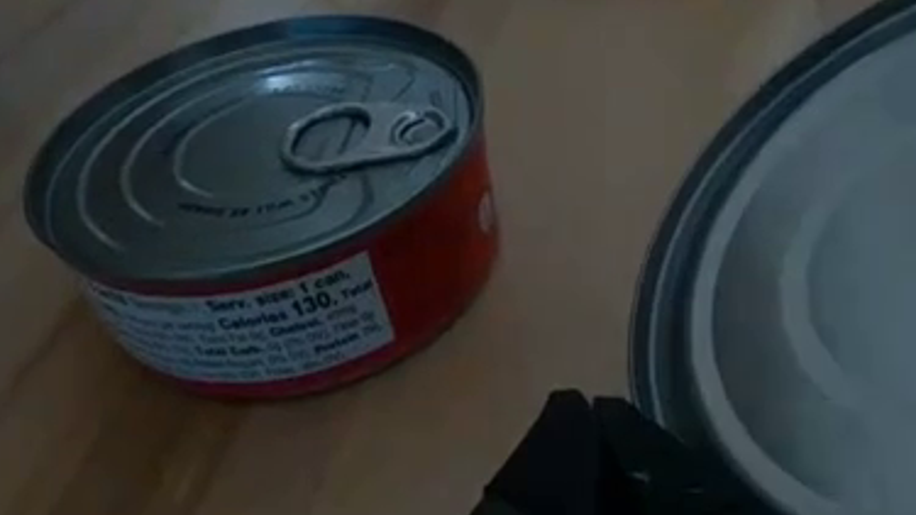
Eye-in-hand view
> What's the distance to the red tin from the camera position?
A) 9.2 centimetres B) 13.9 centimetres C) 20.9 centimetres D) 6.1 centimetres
B)
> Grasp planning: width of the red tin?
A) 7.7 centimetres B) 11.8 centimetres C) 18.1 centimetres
A)
